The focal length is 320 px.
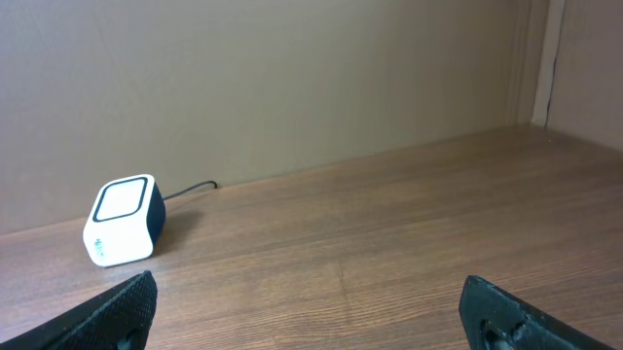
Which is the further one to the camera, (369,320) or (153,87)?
(153,87)

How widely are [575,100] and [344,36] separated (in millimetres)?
432

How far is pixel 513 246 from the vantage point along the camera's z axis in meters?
0.348

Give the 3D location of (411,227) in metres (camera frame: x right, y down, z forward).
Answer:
(0.133, 0.069, 0.410)

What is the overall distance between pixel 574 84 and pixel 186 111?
2.276 ft

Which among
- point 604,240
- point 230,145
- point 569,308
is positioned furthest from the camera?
point 230,145

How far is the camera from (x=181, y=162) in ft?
1.975

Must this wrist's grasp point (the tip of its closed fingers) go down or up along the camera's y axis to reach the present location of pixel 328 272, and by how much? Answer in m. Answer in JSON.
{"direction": "down", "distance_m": 0.079}

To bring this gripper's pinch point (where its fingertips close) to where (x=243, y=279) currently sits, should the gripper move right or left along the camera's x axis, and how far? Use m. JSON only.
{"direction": "left", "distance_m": 0.078}

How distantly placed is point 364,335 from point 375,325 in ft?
0.049

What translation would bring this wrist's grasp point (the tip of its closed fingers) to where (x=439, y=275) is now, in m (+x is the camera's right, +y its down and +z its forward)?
(0.137, 0.072, 0.234)

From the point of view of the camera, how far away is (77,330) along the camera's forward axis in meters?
0.064

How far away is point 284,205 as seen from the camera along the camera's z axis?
51.9cm

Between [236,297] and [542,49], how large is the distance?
68.8 centimetres

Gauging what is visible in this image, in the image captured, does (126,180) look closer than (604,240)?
No

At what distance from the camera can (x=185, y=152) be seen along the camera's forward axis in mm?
593

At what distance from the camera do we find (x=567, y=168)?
0.468 metres

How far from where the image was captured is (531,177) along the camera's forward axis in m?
0.464

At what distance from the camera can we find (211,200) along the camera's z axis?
58.6cm

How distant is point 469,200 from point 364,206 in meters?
0.146

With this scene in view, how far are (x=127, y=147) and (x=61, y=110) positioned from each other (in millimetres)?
116

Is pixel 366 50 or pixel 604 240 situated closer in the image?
pixel 604 240

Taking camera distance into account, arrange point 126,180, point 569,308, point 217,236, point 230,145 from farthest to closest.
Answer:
point 230,145 > point 126,180 > point 217,236 > point 569,308

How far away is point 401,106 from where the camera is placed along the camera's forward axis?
606 mm

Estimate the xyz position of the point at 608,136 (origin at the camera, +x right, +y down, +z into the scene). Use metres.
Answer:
(0.489, -0.061, 0.510)

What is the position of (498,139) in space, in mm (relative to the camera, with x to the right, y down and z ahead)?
(364, -66, 600)

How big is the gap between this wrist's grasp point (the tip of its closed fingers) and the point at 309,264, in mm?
296
